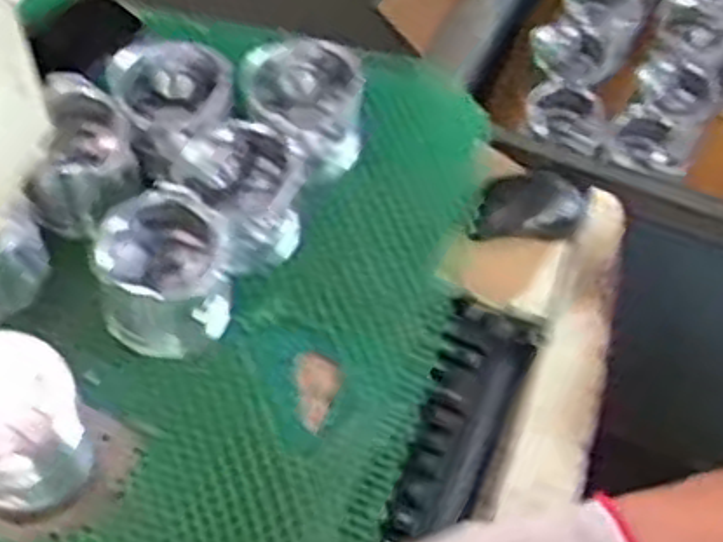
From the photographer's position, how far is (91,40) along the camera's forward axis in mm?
994

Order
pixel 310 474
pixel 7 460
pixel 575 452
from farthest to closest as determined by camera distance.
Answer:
1. pixel 575 452
2. pixel 310 474
3. pixel 7 460

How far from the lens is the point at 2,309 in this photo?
798 mm

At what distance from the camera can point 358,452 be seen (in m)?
0.767

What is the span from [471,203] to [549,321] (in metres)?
0.118

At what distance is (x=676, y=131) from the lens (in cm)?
119.9

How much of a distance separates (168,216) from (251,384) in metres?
0.136

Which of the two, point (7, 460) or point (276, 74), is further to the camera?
point (276, 74)

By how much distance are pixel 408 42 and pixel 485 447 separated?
4.661ft

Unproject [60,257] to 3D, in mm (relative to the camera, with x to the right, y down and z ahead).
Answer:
(-230, -11, 822)

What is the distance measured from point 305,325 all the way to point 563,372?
8.10 inches

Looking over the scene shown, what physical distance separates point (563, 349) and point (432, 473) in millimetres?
143

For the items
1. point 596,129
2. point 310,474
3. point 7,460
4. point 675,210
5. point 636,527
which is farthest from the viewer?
point 596,129

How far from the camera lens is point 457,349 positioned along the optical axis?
2.849 ft

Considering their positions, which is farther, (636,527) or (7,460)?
(7,460)

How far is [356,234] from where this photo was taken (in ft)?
2.861

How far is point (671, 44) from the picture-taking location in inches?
49.91

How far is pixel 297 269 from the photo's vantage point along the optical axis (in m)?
0.832

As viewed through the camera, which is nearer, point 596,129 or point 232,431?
point 232,431

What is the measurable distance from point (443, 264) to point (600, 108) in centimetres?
40.6

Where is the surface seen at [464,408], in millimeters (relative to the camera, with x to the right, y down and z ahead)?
(80, 107, 852)

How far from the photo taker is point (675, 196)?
98.6 centimetres

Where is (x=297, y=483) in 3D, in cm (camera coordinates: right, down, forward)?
(-4.4, 14.6, 74.7)
